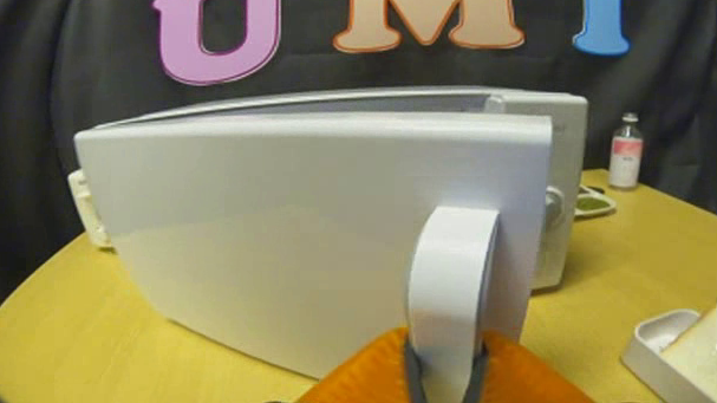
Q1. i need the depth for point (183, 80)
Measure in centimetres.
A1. Approximately 69.0 centimetres.

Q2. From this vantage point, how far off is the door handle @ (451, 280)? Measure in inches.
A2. About 4.2 inches from the camera.

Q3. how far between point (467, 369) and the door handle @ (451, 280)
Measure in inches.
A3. Estimated: 1.6 inches.

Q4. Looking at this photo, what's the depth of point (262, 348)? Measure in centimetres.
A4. Its depth is about 25.2 centimetres.

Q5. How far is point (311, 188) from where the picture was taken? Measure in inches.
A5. Looks like 5.8 inches.

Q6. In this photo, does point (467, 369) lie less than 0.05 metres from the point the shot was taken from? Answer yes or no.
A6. no

